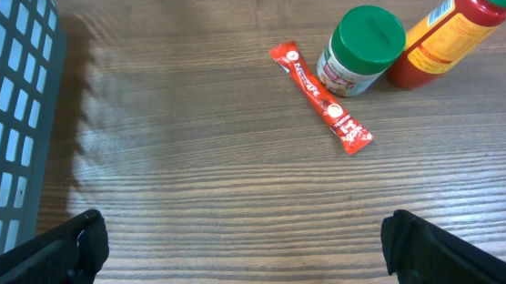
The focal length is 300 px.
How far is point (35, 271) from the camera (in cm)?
6.6
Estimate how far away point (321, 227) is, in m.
0.306
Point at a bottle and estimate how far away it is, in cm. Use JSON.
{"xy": [461, 23], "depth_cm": 26.1}
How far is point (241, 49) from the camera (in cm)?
36.8
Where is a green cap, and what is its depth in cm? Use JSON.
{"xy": [369, 38], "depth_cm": 28.1}
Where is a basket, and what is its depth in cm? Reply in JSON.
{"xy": [10, 34], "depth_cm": 24.1}
